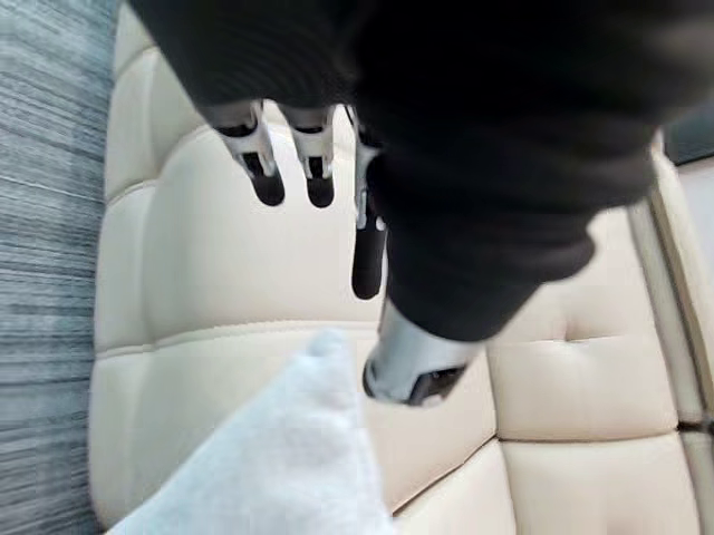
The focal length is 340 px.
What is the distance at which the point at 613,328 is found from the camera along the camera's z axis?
708 mm

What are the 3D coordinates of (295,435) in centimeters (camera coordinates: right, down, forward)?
(-3.1, 6.8, 14.8)

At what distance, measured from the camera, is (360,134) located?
0.079 meters

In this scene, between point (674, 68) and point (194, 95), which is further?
point (194, 95)

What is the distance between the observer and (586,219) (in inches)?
2.22

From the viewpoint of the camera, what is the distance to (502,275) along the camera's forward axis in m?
0.061

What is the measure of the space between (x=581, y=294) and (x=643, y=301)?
116mm

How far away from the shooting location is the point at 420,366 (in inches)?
3.08

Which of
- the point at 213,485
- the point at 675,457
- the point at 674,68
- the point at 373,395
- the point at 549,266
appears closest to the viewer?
the point at 674,68

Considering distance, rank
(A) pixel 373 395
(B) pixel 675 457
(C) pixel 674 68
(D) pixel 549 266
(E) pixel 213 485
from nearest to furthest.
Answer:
(C) pixel 674 68
(D) pixel 549 266
(A) pixel 373 395
(E) pixel 213 485
(B) pixel 675 457

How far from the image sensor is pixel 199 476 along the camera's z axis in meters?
0.143

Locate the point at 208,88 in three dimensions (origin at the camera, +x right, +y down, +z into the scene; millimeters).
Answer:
(-33, -40, 72)

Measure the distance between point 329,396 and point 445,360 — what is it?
0.321 feet

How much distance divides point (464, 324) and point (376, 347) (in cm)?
2.6

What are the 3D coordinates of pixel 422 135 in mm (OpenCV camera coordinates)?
(8, -21, 50)

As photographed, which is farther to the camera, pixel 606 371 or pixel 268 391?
pixel 606 371

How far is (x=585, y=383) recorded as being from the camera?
0.702m

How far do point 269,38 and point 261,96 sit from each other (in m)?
0.021

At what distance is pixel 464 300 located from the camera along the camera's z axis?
0.214ft

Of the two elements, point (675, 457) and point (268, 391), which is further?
point (675, 457)

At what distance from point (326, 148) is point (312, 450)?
12.7cm

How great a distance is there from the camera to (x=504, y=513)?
0.662 metres
